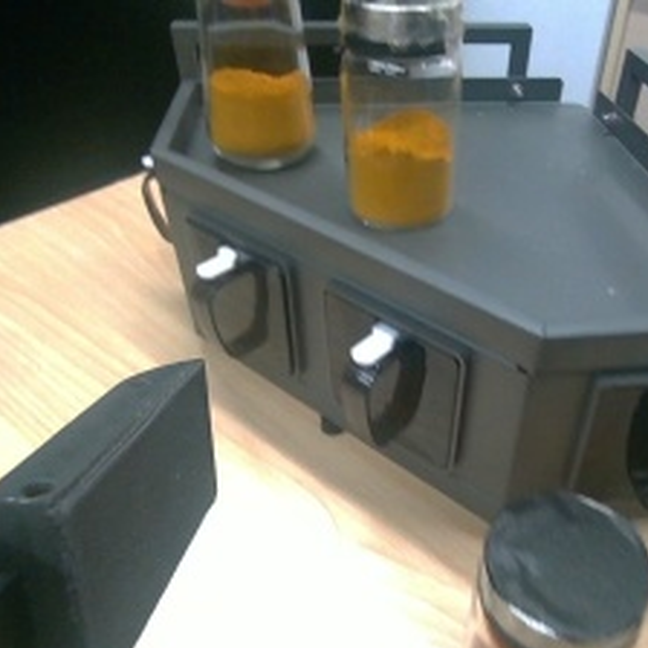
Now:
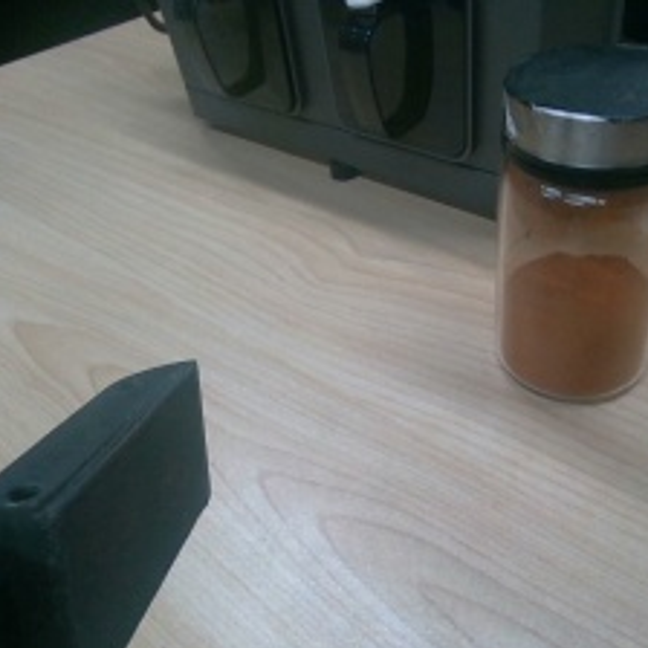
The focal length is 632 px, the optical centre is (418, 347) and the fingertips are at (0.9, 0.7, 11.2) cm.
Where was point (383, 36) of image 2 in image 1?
[382, 379]
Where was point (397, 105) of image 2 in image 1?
[387, 404]
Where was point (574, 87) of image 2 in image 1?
[542, 577]
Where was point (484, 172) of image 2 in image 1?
[467, 484]
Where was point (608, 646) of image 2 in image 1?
out of view
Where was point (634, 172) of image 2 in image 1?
out of view
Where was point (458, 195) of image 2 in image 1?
[440, 482]
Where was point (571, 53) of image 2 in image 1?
[544, 512]
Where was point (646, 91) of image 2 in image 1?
[601, 598]
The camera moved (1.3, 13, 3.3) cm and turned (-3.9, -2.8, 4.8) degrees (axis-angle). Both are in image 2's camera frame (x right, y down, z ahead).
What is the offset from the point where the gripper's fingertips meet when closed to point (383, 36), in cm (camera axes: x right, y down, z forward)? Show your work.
In image 1: (382, 379)
Lens distortion: small
With the camera's turn undone = (382, 379) rotated by (3.9, 2.8, -4.8) degrees = (414, 338)
Disparity in y = 338 - 36 = 302 px
Pixels from centre = 338 - 347 = -9 px
Depth = (focal length * move down - pixels from centre * move ahead) / disparity = (632 * 13 - (-9) * 3.3) / 302 = (8216 - (-29.7)) / 302 = 8245.7 / 302 = 27.3 cm
Right of the camera: about -1.5 cm
Down from the camera: about -13.6 cm
Offset = (right, down, depth) - fingertips = (-1.5, -13.6, 27.3) - (0.9, 0.7, 11.2) = (-2.4, -14.3, 16.1) cm
Between the fingers? no
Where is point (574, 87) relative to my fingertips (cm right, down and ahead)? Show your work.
In image 1: (542, 577)
Lens distortion: small
With the camera's turn undone = (542, 577) rotated by (3.9, 2.8, -4.8) degrees = (588, 520)
Disparity in y = 520 - 87 = 433 px
Pixels from centre = 520 - 347 = 173 px
Depth = (focal length * move down - pixels from centre * move ahead) / disparity = (632 * 13 - 173 * 3.3) / 433 = (8216 - 570.9) / 433 = 7645.1 / 433 = 17.7 cm
Right of the camera = (x - centre x) * depth / focal length = (574 - 418) * 17.7 / 632 = 4.4 cm
Down from the camera = (y - centre y) * depth / focal length = (87 - 347) * 17.7 / 632 = -7.3 cm
Offset = (right, down, depth) - fingertips = (4.4, -7.3, 17.7) - (0.9, 0.7, 11.2) = (3.5, -8.0, 6.5) cm
Between the fingers? no
